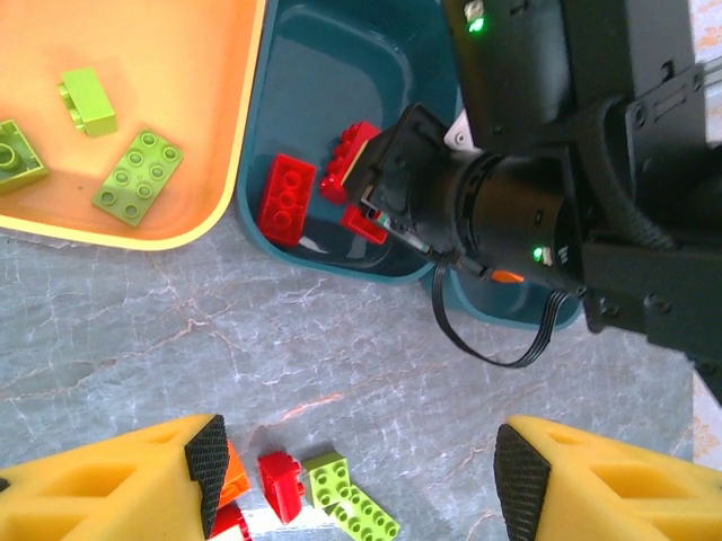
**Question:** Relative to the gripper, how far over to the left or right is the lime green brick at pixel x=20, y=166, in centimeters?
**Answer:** Left: 20.7cm

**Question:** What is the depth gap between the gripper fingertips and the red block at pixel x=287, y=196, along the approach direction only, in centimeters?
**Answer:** Around 26.1cm

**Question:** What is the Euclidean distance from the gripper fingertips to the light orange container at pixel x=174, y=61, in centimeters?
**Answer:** Around 32.8cm

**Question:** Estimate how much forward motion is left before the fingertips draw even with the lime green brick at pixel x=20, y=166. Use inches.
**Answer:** Around 7.7in

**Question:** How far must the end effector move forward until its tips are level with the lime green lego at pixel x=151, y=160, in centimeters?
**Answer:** Around 23.7cm

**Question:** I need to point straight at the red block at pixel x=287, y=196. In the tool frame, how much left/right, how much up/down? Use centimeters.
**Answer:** Left: 5.8cm, then down: 2.4cm

